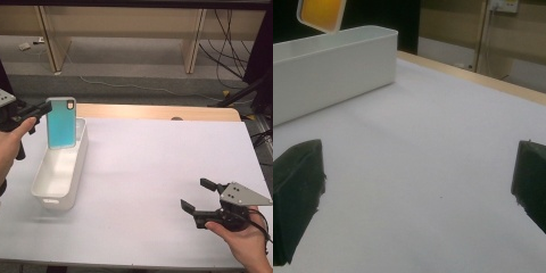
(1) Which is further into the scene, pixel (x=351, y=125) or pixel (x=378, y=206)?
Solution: pixel (x=351, y=125)
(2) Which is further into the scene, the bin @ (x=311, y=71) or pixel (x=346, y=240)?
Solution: bin @ (x=311, y=71)
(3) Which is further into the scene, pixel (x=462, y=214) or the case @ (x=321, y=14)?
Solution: case @ (x=321, y=14)
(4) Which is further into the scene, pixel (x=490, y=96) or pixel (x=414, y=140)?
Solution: pixel (x=490, y=96)
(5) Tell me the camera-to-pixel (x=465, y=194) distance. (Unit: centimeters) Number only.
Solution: 26
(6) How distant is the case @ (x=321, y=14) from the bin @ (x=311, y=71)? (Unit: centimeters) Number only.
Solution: 9
